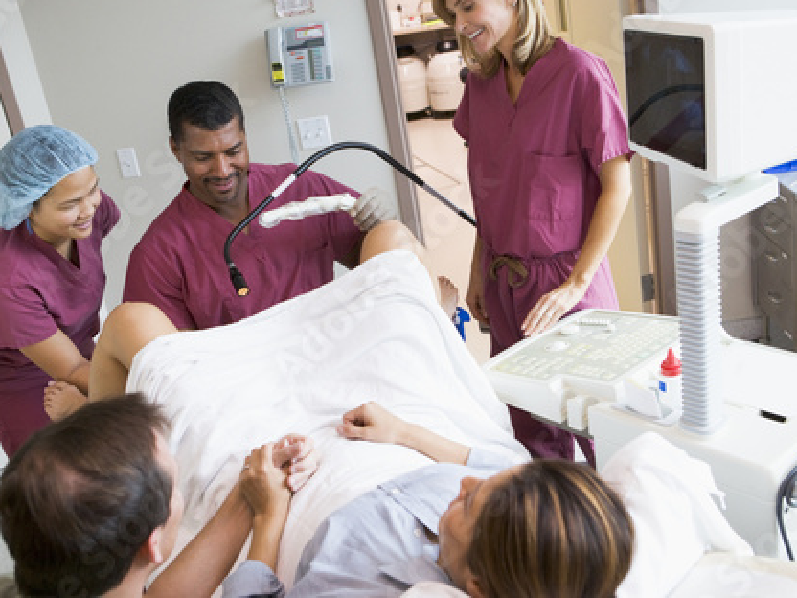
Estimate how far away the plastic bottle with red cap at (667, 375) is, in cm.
127.8
